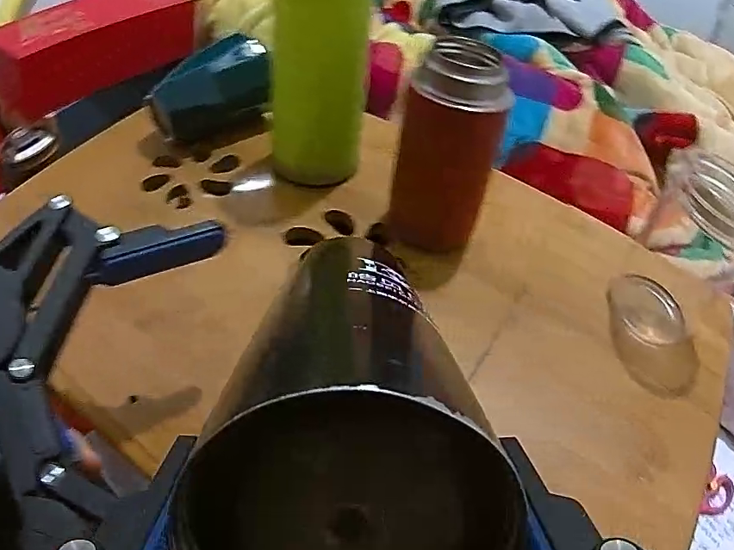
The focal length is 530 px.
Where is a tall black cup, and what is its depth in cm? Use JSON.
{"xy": [353, 426], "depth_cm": 10.2}
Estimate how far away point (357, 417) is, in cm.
10.2
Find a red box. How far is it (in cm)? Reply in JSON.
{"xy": [86, 43], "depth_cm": 53.9}
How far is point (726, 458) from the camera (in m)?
0.45
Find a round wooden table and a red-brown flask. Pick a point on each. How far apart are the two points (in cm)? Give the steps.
Round wooden table: pixel (525, 297), depth ≈ 32.5 cm
Red-brown flask: pixel (444, 142), depth ≈ 27.6 cm
Gap across the image ≈ 10.3 cm
Depth gap = 32.5 − 27.6 = 4.9 cm
Distance = √(gap across the image² + depth gap²) = √(10.3² + 4.9²) = 11.4 cm
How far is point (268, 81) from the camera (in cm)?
38.5
